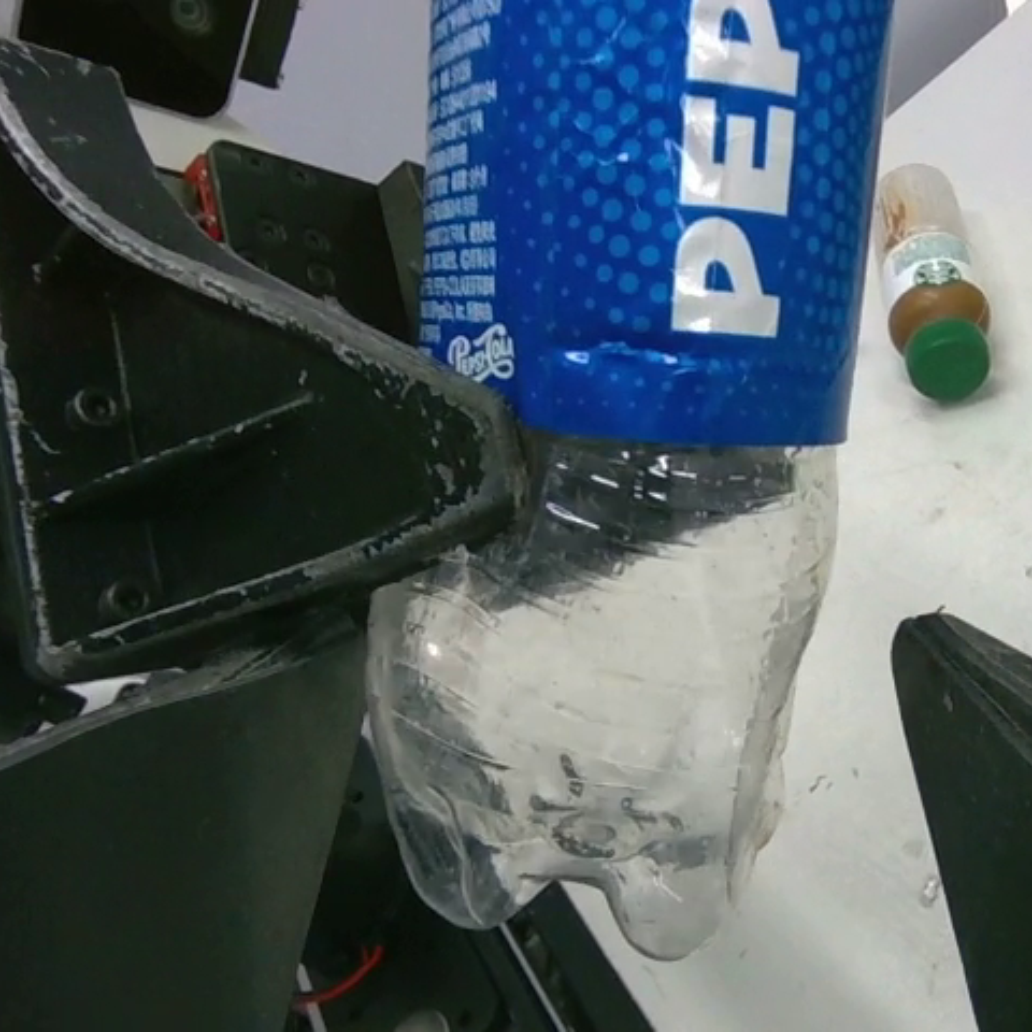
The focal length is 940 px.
Left/right direction to push the label to the green cap at <949, 353>: right.
the green cap at <949, 353> is the destination; in depth from the camera, the label goes farther
